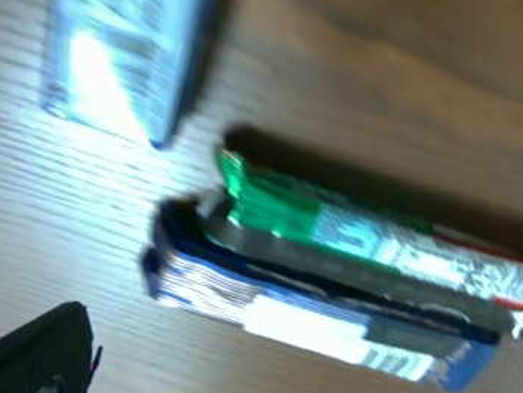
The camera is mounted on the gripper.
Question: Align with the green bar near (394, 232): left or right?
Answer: I'm going with right.

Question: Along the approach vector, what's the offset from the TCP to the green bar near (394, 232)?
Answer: Around 5.9 cm to go.

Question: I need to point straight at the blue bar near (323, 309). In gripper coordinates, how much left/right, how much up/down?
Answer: Move the gripper 0.8 cm right and 4.6 cm down.

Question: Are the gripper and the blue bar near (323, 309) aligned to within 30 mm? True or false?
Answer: false

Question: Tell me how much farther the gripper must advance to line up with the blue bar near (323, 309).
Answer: 6.1 cm along the approach axis.

